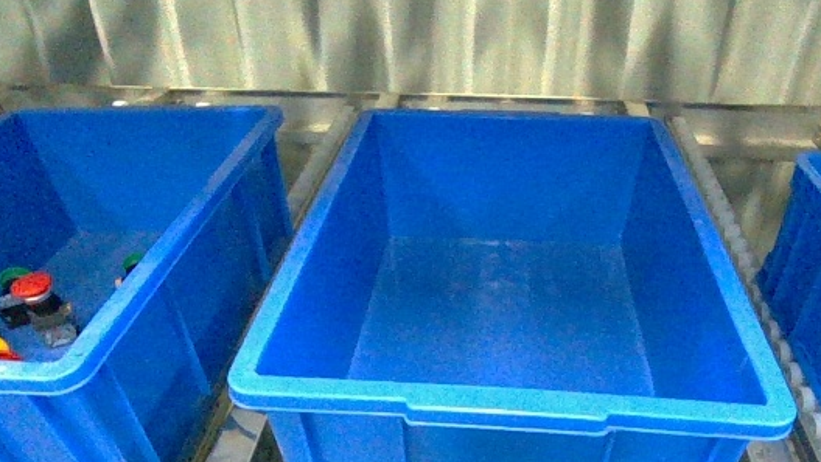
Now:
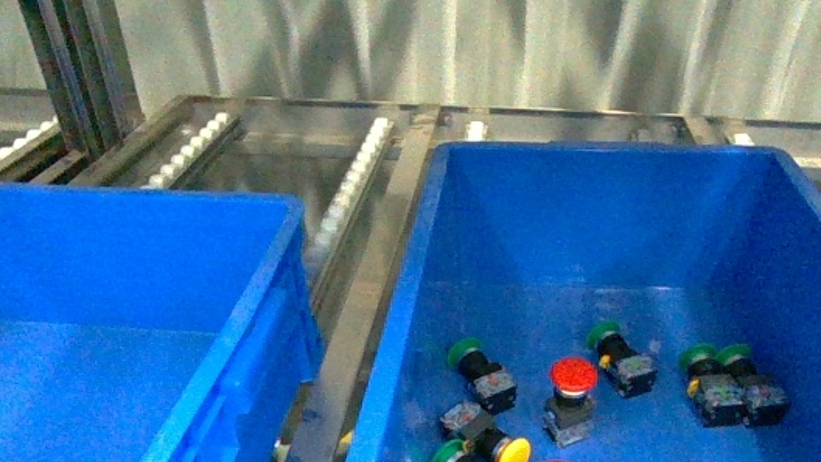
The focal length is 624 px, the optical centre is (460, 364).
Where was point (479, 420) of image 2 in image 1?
hidden
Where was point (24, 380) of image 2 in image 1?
hidden
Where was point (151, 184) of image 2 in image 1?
hidden
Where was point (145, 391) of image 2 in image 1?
hidden
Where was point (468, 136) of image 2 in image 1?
hidden
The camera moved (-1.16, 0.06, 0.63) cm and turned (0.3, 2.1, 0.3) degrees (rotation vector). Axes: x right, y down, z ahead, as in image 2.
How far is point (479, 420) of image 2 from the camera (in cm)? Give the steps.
In image 1: hidden, so can't triangulate
Depth by eye ~ 54.1 cm
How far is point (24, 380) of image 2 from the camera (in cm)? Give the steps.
In image 1: hidden, so can't triangulate
Depth by eye ~ 60.2 cm
